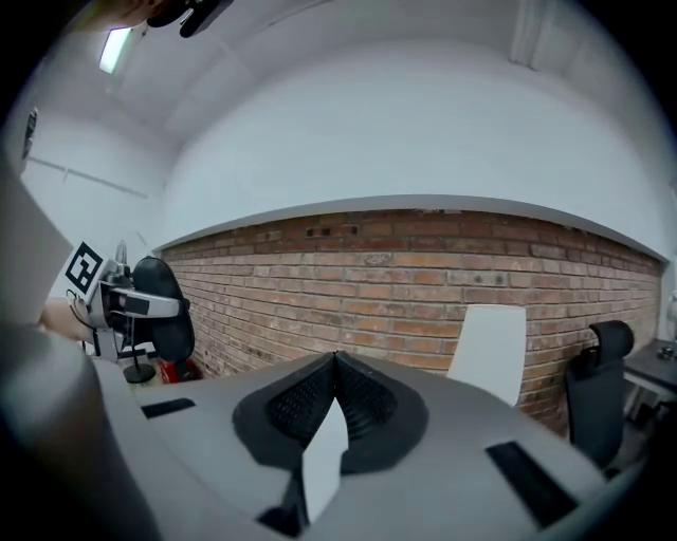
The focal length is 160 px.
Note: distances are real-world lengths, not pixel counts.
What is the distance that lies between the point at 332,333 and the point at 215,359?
893mm

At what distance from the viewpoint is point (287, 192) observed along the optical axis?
0.554 meters

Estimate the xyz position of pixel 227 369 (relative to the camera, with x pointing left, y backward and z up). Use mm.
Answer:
(669, -777, -592)

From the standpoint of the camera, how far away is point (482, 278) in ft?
1.416

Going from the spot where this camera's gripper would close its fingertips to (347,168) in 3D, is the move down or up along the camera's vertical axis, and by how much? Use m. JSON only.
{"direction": "up", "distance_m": 0.404}

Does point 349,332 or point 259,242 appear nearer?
point 349,332

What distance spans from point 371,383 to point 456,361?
1.037 feet

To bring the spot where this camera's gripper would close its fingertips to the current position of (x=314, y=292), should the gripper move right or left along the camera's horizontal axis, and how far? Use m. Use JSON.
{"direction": "left", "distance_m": 0.084}

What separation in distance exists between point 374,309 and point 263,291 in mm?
514

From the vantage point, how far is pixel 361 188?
0.458 metres

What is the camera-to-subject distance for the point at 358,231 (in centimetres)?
59.3

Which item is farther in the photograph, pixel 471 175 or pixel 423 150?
pixel 423 150

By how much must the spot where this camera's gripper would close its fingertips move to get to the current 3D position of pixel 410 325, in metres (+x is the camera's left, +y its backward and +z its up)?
(-0.256, -0.393, -0.128)

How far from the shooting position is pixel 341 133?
507 millimetres

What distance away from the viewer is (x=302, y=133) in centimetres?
57.3

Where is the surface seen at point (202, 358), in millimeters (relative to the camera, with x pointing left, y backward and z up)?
(997, -887, -638)

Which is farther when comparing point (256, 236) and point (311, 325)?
point (256, 236)

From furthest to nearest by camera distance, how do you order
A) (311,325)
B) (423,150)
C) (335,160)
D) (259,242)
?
(259,242) → (311,325) → (335,160) → (423,150)

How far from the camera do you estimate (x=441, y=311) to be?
1.546 feet

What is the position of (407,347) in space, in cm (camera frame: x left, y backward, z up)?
(-24.1, -49.4, -25.6)

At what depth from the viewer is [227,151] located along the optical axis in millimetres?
783

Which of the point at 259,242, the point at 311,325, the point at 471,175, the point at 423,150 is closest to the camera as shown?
the point at 471,175

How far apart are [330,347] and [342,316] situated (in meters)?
0.132

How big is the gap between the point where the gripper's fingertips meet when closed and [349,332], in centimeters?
49.2

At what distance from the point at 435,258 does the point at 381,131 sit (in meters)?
0.494

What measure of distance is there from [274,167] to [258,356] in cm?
89.4

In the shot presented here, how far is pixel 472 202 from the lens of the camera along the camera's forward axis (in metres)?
0.375
